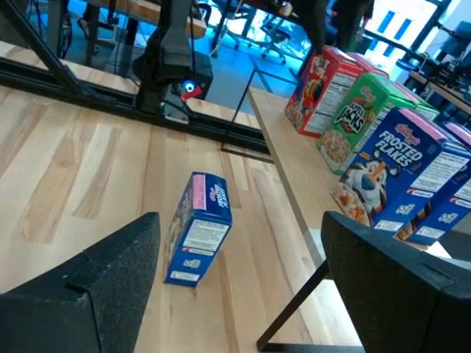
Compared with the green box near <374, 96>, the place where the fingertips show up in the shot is lower.
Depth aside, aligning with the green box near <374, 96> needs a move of 18.0 cm to the right and 0.8 cm up.
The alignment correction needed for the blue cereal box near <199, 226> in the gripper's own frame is 2.9 cm to the left and 10.8 cm down.
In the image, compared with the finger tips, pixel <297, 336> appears lower.
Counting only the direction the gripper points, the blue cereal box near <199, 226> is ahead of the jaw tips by 18.6 cm.
